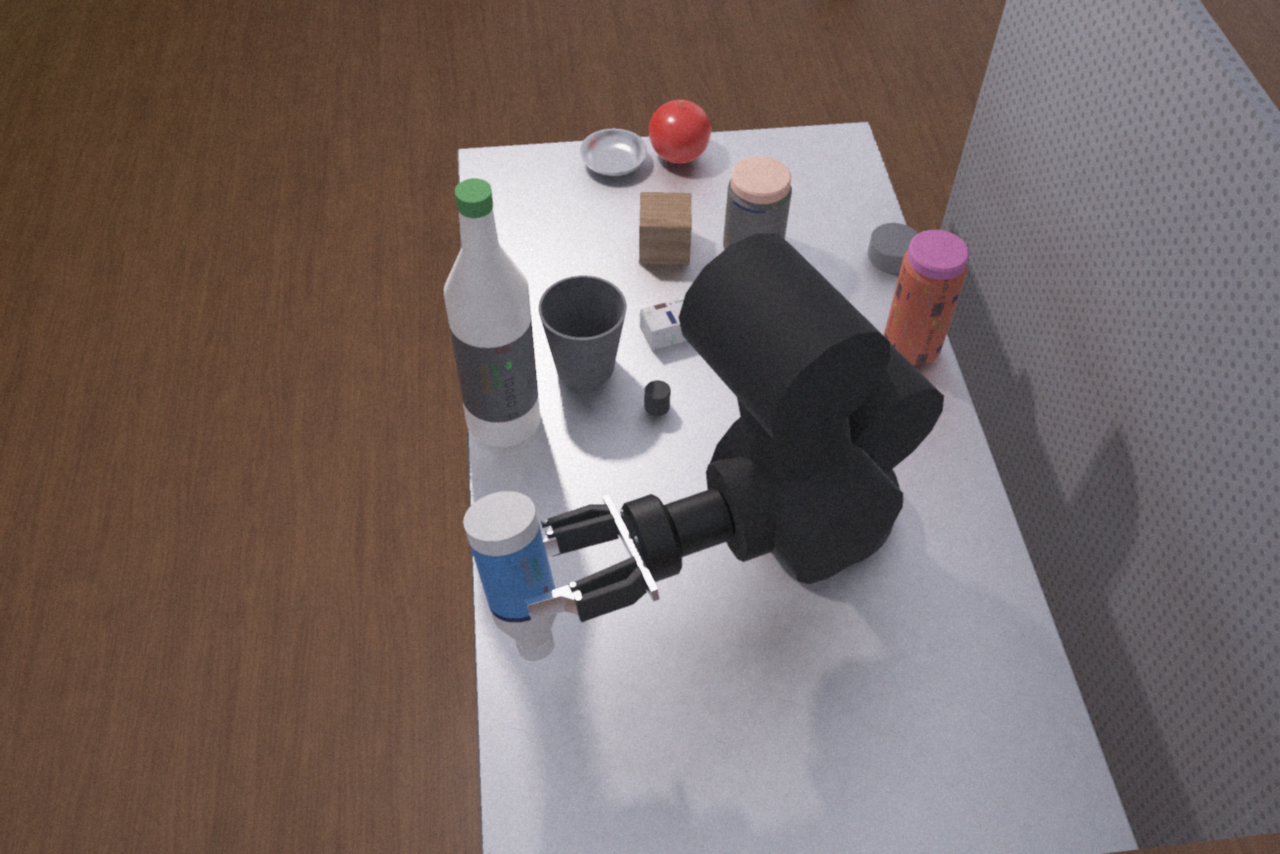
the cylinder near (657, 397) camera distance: 4 feet.
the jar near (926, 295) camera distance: 4 feet.
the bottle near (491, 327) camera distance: 3 feet.
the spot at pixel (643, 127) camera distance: 10 feet.
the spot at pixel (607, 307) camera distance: 4 feet.
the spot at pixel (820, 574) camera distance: 3 feet.
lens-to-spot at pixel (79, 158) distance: 9 feet.
